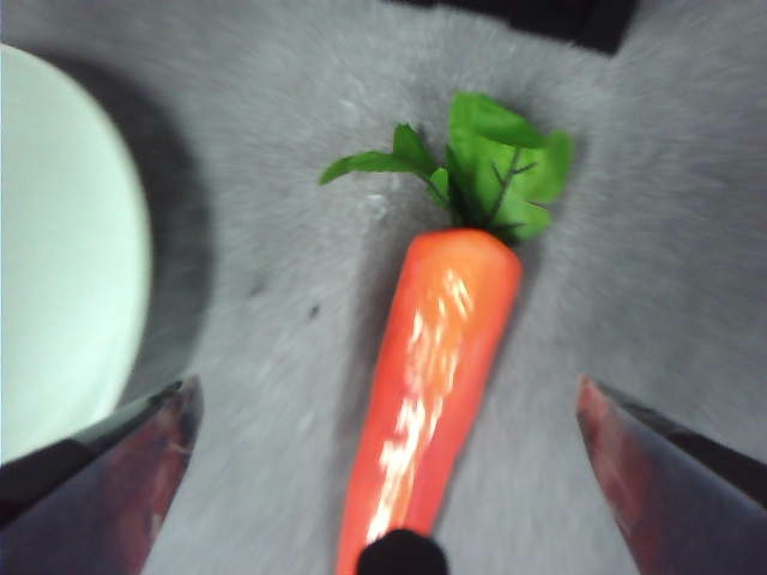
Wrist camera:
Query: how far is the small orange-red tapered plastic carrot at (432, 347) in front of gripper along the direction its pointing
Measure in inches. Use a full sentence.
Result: Along the tool axis, the small orange-red tapered plastic carrot at (432, 347) sits beyond the tool tip by 1.1 in.
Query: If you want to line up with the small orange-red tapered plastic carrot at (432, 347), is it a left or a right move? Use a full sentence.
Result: Horizontally, the small orange-red tapered plastic carrot at (432, 347) is offset from the gripper to the right.
